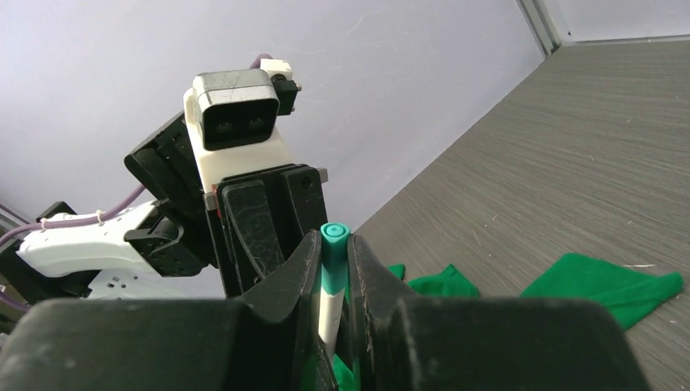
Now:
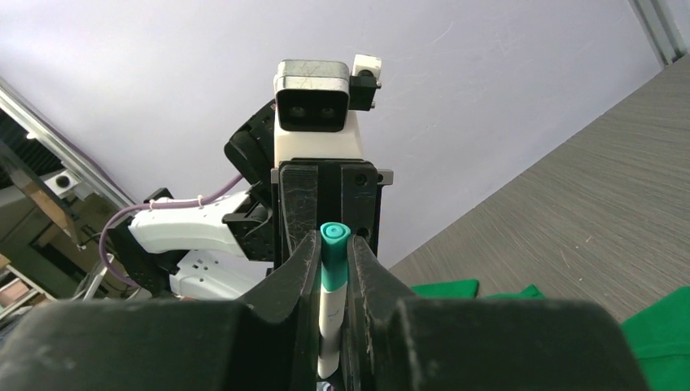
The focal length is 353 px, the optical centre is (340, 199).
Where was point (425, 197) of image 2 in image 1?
[350, 188]
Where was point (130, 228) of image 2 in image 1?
[19, 253]
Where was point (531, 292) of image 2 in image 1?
[450, 272]
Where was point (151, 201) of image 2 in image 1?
[43, 220]
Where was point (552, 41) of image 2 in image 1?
[454, 33]
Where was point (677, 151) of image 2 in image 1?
[558, 133]
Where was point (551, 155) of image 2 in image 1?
[460, 140]
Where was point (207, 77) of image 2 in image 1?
[104, 76]
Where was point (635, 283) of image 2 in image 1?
[532, 253]
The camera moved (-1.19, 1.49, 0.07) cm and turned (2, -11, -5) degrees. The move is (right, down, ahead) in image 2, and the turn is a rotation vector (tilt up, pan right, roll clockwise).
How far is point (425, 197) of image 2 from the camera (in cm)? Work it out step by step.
Match in image 1: (350, 188)
Lens distortion: small
Corrected for the turn = (350, 188) rotated by (-2, 11, 5) degrees = (419, 204)
Disparity in y = 204 - 197 = 7 px, too small to triangulate
Depth ~ 75.8 cm
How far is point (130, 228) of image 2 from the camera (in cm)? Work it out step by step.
Match in image 1: (19, 253)
Lens distortion: small
Corrected for the turn = (19, 253) rotated by (-2, 11, 5) degrees = (121, 236)
Disparity in x = 121 - 130 = -9 px, too small to triangulate
Depth ~ 43.5 cm
